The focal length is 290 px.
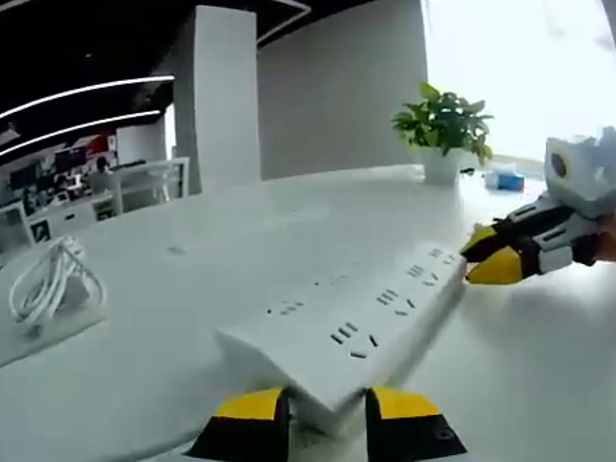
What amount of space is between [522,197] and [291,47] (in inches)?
129.14

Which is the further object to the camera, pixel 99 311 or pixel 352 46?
pixel 352 46

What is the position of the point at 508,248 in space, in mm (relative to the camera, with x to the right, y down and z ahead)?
(164, 11, 190)

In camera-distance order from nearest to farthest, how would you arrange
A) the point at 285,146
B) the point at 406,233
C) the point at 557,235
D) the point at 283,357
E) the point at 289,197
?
the point at 283,357 → the point at 557,235 → the point at 406,233 → the point at 289,197 → the point at 285,146

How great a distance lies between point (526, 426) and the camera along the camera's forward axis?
85mm

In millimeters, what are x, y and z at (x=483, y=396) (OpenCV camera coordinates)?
(93, 86, 111)

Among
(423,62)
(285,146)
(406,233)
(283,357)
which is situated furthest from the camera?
(285,146)

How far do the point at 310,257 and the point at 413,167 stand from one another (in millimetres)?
1284

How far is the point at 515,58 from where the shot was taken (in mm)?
1432

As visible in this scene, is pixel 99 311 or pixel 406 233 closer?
pixel 99 311

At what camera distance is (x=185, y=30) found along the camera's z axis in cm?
224.0

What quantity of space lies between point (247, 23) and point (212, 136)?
1396 mm

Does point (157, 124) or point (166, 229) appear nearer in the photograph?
point (166, 229)

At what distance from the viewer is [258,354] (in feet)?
0.356

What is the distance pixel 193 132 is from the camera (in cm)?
243.9

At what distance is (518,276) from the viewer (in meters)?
0.180

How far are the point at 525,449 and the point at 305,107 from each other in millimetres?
3386

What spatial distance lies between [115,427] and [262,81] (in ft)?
13.351

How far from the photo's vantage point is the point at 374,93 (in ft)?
8.024

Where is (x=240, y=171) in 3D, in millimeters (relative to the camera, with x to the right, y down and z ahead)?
(-698, -619, 2855)

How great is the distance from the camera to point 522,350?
0.449 ft

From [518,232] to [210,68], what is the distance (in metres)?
2.905

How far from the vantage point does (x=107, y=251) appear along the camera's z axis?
408mm
